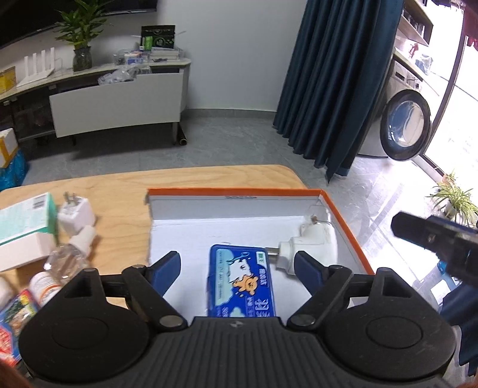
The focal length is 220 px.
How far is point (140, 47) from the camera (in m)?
0.922
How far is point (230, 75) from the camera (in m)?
1.307
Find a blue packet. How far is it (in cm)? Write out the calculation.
Position in the image: (239, 286)
Opposite edges: (207, 281), (271, 281)
Span in the image = 271 − 207 = 64 px
Physical span ≈ 5.7 cm
Depth = focal length × physical span ÷ span in the image = 220 × 5.7 ÷ 64 = 19.6 cm
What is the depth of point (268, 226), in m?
0.286
